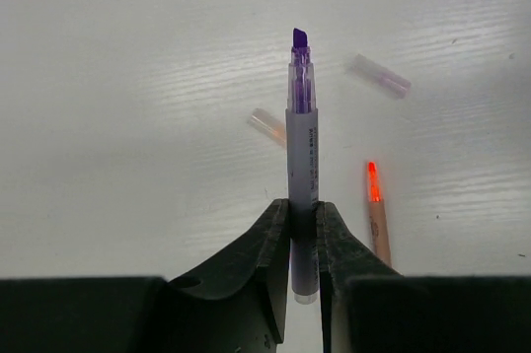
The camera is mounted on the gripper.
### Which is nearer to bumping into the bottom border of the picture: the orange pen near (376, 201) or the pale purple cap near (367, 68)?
The orange pen.

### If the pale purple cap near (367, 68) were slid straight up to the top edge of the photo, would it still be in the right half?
Yes.

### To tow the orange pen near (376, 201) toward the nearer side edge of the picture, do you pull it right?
Yes.

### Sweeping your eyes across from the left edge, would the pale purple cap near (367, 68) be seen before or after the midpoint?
After.

